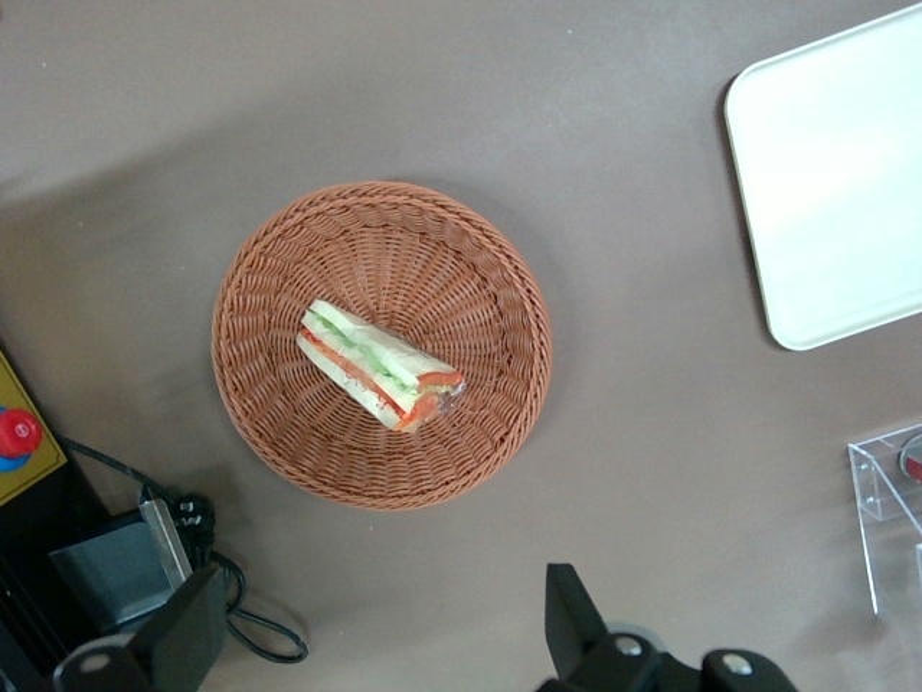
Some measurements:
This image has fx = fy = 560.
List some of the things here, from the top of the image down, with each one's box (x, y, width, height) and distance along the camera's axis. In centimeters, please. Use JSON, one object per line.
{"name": "white tray", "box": [726, 4, 196, 346], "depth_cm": 49.4}
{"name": "brown wicker basket", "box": [212, 182, 340, 328], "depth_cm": 50.3}
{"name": "wrapped sandwich", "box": [297, 300, 167, 132], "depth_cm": 42.5}
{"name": "red emergency stop button", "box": [0, 408, 42, 50], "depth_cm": 48.4}
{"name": "clear acrylic holder", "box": [849, 425, 73, 189], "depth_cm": 58.5}

